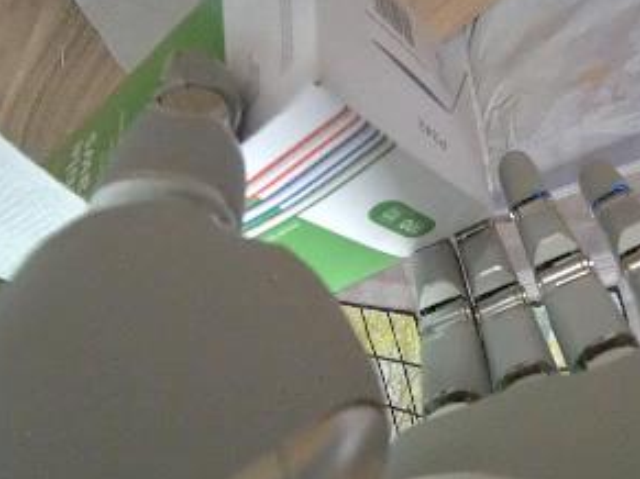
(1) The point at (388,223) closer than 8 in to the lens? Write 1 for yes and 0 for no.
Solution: 1
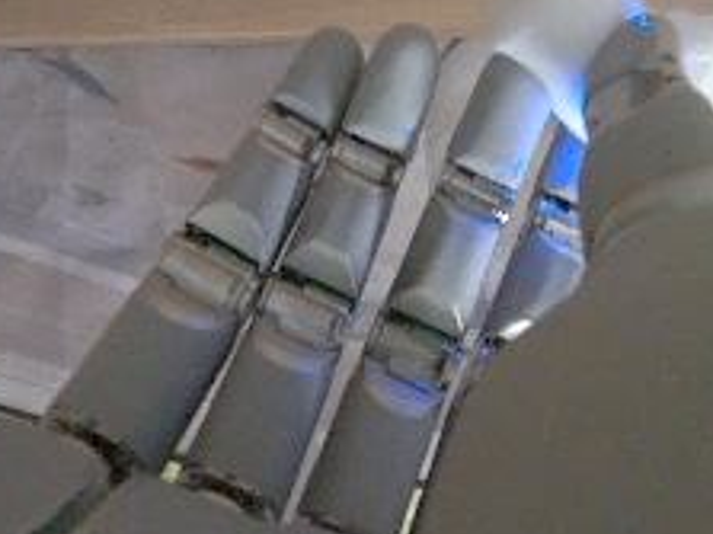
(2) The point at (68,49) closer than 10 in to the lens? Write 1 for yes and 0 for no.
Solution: 0
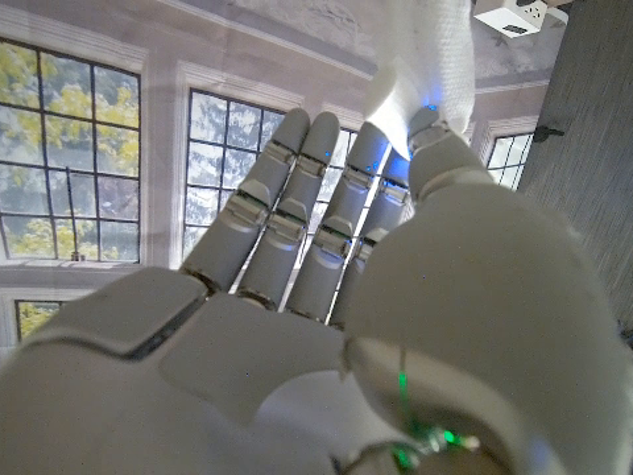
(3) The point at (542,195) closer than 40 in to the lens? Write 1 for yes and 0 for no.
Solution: 0
